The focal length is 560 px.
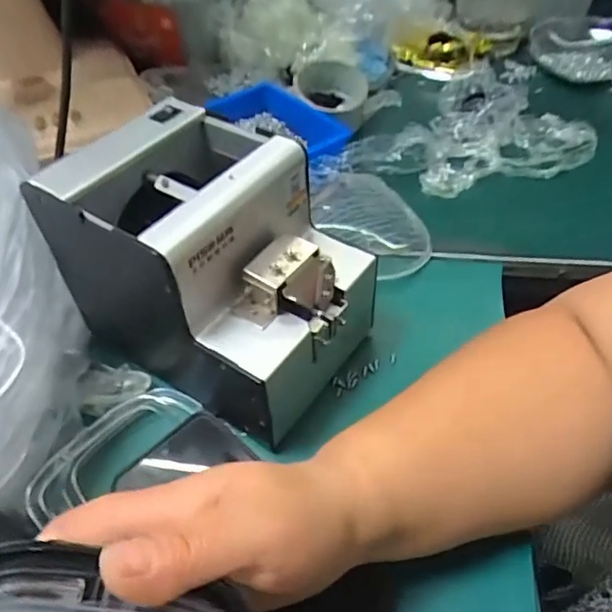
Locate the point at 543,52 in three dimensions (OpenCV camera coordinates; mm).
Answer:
(311, -332, 734)

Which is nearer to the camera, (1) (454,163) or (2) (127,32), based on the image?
(1) (454,163)

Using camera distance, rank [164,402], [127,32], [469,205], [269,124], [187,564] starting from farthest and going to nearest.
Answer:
[127,32], [269,124], [469,205], [164,402], [187,564]

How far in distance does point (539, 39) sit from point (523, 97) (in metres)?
0.179

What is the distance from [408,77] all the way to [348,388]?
49.0 cm

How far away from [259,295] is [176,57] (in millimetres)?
487

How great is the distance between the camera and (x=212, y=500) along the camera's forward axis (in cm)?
21.6

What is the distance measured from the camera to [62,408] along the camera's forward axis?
0.368 m

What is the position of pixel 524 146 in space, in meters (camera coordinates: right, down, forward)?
(0.232, -0.170, 0.596)

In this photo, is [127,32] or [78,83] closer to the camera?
[78,83]

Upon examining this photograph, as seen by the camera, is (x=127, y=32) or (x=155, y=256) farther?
(x=127, y=32)

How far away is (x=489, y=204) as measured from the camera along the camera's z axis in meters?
0.563

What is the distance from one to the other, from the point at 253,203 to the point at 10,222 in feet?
0.462

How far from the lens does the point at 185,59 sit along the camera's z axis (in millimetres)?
694

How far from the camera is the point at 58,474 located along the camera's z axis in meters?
0.348

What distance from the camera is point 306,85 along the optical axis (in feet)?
2.164

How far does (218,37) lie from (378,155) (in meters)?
0.284

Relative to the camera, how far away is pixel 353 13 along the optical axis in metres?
0.678

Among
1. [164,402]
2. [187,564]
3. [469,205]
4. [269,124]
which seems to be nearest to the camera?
[187,564]

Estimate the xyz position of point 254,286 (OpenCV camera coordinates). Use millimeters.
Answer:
(-31, -12, 334)

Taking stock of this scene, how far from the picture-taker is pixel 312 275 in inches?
13.52

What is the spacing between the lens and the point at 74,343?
1.384ft

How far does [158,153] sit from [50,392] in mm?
168
